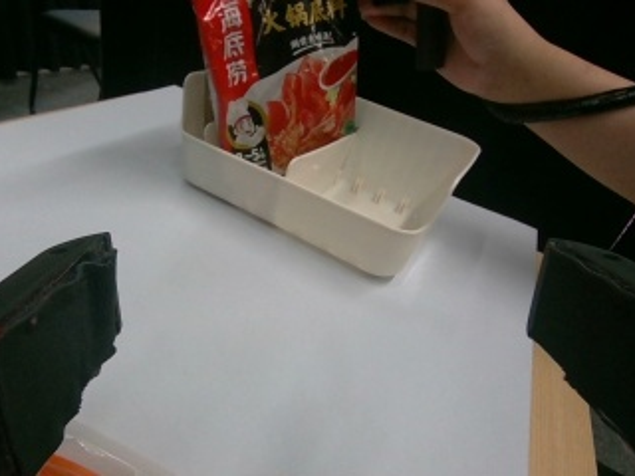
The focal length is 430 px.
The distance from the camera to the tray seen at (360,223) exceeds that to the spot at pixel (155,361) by 9 centimeters.
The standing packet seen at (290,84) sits 35 centimeters from the camera.
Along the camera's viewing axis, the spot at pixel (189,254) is 31 centimeters out.
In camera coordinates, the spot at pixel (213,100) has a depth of 33 centimeters.
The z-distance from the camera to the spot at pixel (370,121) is 42 centimeters.
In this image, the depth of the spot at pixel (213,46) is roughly 30 centimeters.
